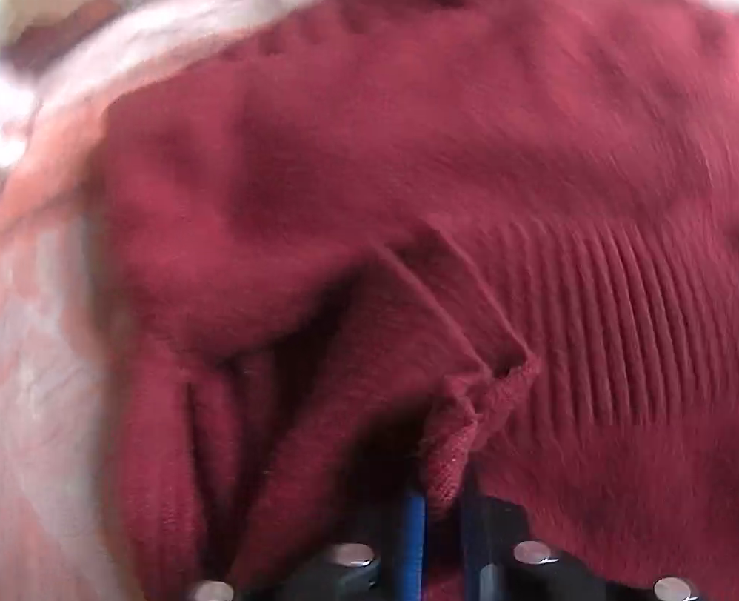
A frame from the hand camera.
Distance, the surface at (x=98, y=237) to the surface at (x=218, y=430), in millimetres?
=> 144 mm
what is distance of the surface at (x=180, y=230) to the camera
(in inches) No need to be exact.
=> 7 in
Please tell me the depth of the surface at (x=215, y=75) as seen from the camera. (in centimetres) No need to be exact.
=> 21 cm
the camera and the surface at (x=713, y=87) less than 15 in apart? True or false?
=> true
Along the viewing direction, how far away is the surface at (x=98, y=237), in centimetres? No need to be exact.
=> 21 cm
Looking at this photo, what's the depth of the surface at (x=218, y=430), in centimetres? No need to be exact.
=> 13 cm
